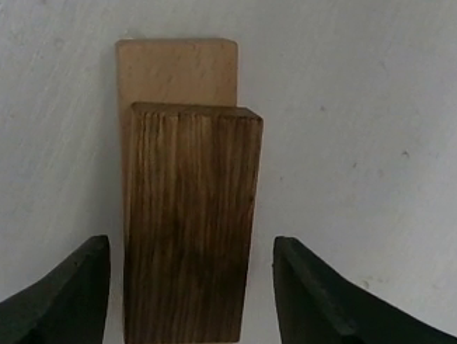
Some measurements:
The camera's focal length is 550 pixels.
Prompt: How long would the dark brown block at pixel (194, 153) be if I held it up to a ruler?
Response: about 61 mm

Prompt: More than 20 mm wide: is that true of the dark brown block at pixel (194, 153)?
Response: yes

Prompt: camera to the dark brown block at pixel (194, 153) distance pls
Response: about 128 mm

